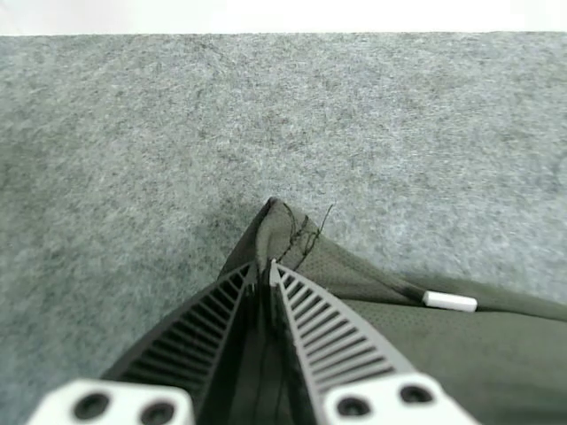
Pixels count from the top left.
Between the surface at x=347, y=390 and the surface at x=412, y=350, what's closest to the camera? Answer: Closer: the surface at x=347, y=390
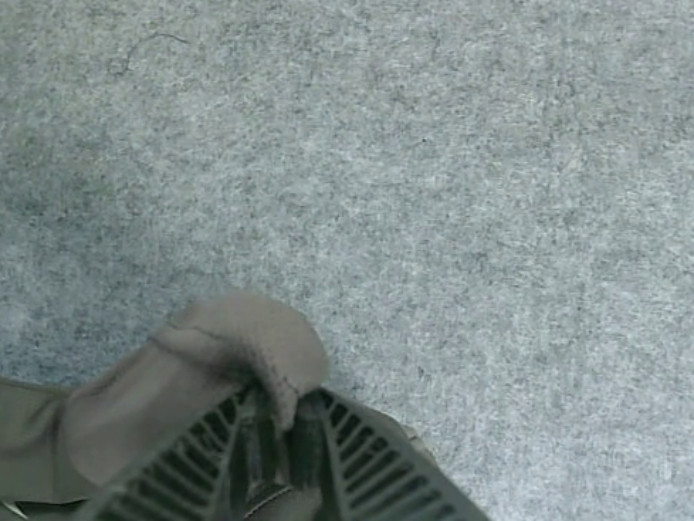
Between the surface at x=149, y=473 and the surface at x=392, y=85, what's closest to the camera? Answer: Closer: the surface at x=149, y=473
